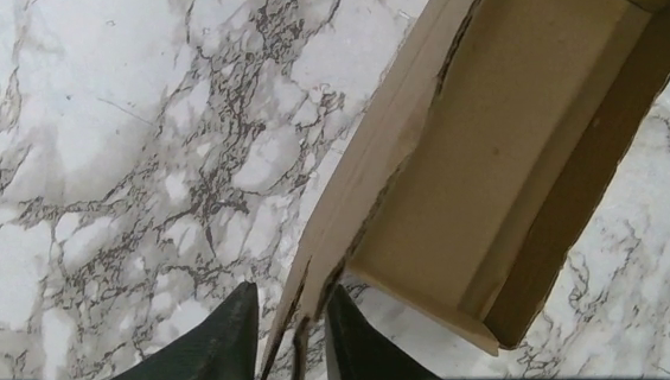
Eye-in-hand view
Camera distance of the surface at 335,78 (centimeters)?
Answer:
Approx. 25.9 cm
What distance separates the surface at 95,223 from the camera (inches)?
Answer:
Approx. 10.1 in
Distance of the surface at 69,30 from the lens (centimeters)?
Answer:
Approx. 26.5 cm
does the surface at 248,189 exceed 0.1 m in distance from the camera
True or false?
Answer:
True
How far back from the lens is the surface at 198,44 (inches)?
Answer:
Approx. 10.3 in
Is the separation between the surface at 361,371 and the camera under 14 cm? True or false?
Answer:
True
